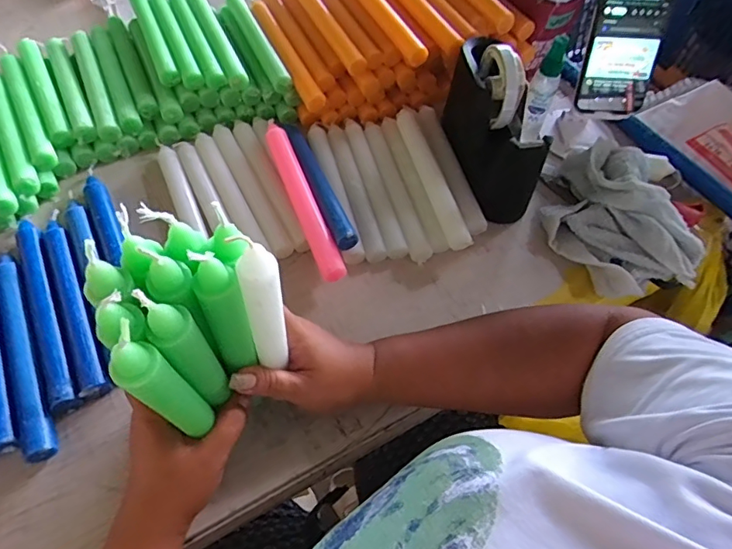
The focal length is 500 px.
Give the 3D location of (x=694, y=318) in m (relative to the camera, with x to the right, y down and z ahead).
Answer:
(0.379, 0.051, 0.575)

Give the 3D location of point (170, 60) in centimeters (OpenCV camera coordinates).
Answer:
(-22.5, -24.7, 57.3)

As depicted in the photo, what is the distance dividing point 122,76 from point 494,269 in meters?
0.48

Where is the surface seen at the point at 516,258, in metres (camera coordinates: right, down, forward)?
(0.158, -0.017, 0.522)

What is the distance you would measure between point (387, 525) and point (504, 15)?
0.55m

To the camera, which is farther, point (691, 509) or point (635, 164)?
point (635, 164)

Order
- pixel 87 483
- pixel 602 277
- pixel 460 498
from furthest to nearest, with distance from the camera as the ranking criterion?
pixel 602 277, pixel 87 483, pixel 460 498

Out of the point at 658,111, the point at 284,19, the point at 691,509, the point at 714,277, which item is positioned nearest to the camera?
the point at 691,509

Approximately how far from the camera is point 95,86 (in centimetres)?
57.5

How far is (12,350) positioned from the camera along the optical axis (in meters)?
0.41

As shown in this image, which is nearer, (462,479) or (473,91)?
(462,479)

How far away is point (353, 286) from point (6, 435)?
30.2cm

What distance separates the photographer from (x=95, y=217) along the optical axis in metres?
0.50

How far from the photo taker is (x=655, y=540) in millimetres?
204

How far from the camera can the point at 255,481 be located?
39.2 centimetres

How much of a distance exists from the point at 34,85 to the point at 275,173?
11.90 inches

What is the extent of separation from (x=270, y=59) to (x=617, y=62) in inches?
15.17

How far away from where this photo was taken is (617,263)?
499 millimetres

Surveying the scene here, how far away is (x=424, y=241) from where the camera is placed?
49.6cm

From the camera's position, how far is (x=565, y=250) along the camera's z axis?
20.23 inches

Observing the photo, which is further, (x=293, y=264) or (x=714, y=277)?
(x=714, y=277)

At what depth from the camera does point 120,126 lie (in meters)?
0.54

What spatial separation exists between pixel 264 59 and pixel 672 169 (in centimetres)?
49.3
